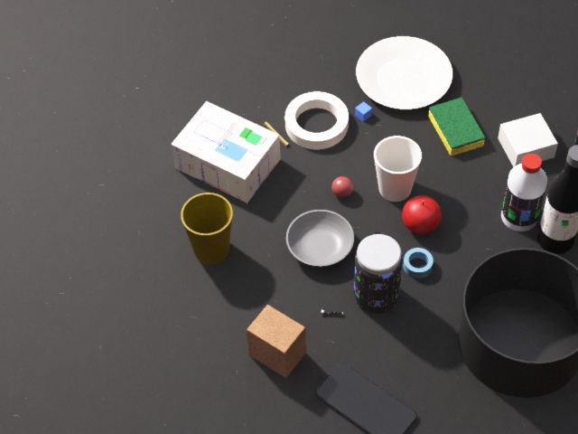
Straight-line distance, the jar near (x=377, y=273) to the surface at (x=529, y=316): 0.27 metres.
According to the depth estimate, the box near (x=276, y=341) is 1.91 metres from the camera.
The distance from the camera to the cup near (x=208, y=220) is 2.08 metres.
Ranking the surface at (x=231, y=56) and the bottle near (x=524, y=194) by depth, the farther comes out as the surface at (x=231, y=56).
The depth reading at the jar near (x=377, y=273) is 1.92 metres.
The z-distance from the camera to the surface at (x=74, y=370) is 1.98 metres.
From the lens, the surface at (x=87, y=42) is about 2.37 metres away.
